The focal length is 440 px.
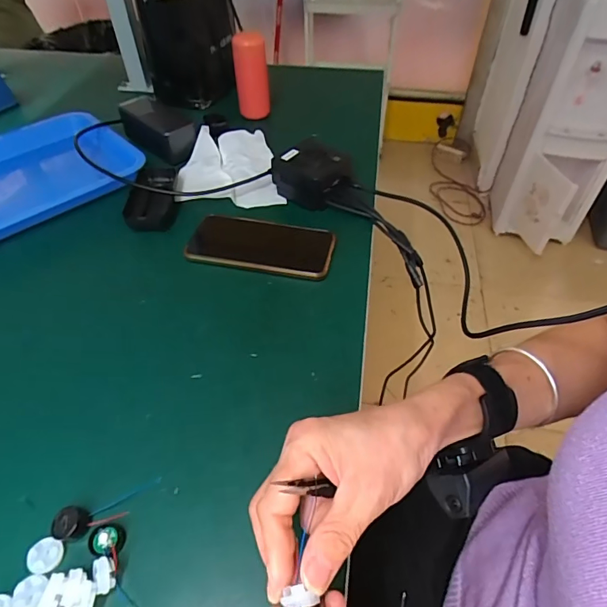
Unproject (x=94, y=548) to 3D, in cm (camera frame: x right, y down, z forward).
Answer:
(-14.2, 16.5, 30.0)

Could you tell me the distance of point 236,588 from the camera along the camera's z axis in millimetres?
293

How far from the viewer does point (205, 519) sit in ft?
1.058

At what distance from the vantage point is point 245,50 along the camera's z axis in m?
0.662

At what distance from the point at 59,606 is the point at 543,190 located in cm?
175.9

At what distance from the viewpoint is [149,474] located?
34.2cm

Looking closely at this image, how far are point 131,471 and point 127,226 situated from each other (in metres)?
0.297

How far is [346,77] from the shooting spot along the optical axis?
878 millimetres

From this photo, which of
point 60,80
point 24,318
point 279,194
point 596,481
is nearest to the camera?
point 596,481

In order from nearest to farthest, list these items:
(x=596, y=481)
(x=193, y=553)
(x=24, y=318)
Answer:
(x=596, y=481)
(x=193, y=553)
(x=24, y=318)

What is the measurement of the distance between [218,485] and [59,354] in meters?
0.208

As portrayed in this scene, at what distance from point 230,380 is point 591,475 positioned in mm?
280

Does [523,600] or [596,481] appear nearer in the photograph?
[596,481]

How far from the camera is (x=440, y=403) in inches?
10.46

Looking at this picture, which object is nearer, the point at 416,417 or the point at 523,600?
the point at 416,417

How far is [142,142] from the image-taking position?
650 millimetres

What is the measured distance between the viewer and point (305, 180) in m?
0.538

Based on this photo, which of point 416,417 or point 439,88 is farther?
point 439,88

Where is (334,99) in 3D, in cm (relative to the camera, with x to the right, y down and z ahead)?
(6.3, -41.2, 87.1)

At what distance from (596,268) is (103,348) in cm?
183.2

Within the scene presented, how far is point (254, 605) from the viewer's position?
287 mm

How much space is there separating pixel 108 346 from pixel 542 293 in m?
1.622

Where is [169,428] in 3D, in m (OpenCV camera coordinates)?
(-0.113, 0.106, 0.372)
